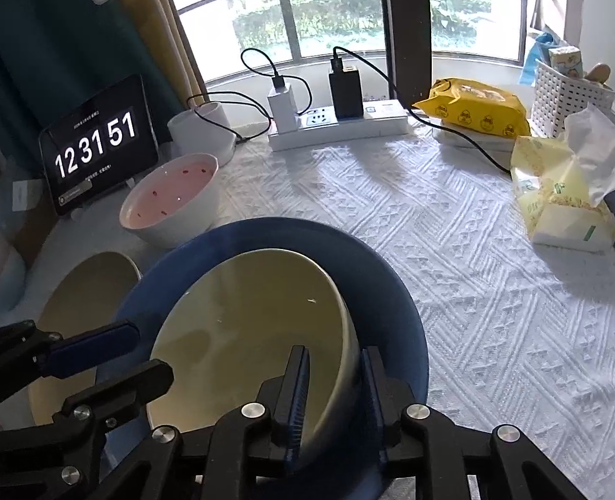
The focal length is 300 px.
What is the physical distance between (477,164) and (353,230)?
0.584ft

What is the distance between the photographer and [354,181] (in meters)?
0.314

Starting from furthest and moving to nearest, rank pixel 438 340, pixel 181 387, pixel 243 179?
pixel 243 179
pixel 438 340
pixel 181 387

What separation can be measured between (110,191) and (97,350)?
434 millimetres

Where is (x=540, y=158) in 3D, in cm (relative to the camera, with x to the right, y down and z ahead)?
(22.4, -9.6, 21.8)

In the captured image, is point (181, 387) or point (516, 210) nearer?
point (181, 387)

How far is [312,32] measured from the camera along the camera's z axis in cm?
151.7

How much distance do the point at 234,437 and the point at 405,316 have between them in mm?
80

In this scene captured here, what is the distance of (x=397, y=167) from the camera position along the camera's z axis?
1.039 ft

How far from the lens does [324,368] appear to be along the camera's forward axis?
0.435 feet

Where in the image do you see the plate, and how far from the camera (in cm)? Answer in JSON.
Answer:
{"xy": [388, 297], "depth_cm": 12.5}

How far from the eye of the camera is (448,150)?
32.4cm

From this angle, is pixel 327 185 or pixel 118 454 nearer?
pixel 118 454

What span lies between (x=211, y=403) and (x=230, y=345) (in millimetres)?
35

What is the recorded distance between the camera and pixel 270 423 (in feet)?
0.240

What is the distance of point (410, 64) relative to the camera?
42.2 centimetres

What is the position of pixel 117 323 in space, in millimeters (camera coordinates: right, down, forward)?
(-99, 35, 128)

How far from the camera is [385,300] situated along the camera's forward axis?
12.5 cm

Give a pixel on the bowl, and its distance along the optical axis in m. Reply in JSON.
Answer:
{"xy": [241, 317], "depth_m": 0.163}
